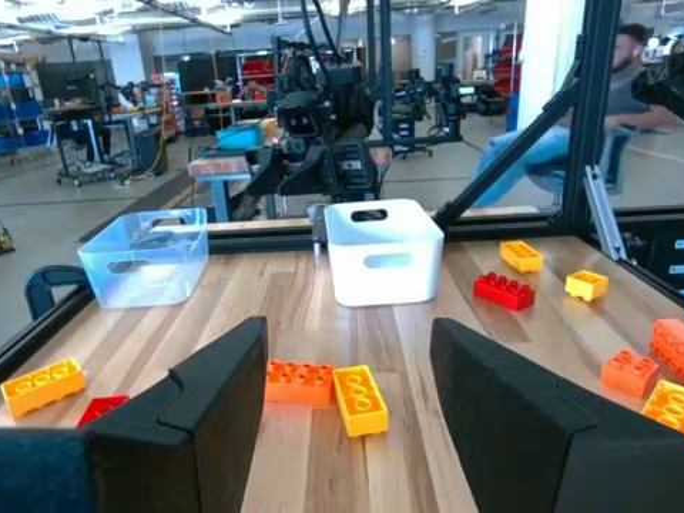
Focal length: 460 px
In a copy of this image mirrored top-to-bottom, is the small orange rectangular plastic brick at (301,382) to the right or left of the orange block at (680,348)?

left

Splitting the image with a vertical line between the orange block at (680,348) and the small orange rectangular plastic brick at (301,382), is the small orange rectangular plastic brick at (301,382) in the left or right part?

left

